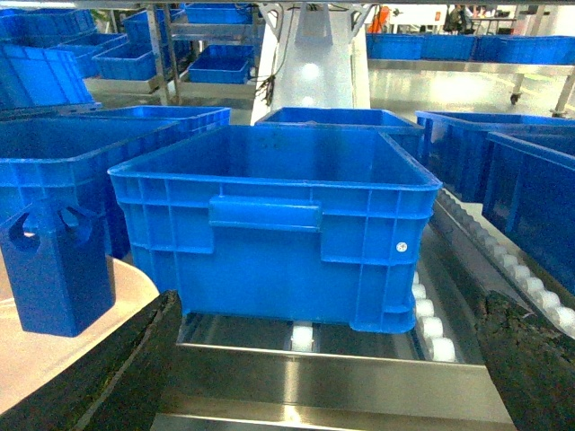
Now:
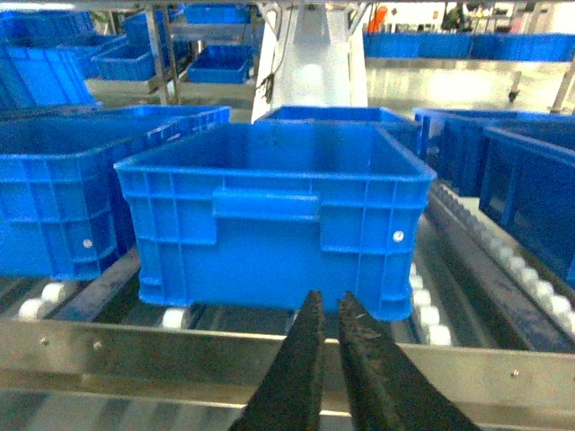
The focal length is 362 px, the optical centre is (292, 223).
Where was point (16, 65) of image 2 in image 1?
[14, 65]
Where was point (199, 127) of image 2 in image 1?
[198, 128]
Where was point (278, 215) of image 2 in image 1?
[278, 225]
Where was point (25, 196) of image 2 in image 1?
[16, 200]
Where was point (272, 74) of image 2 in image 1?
[273, 75]
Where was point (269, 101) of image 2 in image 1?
[269, 104]
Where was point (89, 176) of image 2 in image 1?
[83, 180]
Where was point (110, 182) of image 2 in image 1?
[106, 186]
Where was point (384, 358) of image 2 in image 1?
on the gripper
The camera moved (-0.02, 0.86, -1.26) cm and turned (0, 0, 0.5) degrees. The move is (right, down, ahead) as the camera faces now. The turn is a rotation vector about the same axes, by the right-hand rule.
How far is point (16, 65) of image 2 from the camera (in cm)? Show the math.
Match in image 1: (14, 65)
Lens distortion: small
Without the rotation = (14, 65) rotated by (0, 0, -0.5) degrees = (13, 67)
Parallax in x = 13 - 16 = -3 px, too small to triangulate
Depth ≈ 93.5 cm
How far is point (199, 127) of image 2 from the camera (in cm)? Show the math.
Match in image 1: (198, 128)
Lens distortion: small
Without the rotation = (198, 128) rotated by (0, 0, -0.5) degrees = (197, 129)
Parallax in x = 197 - 199 = -2 px, too small to triangulate
Depth ≈ 88.6 cm
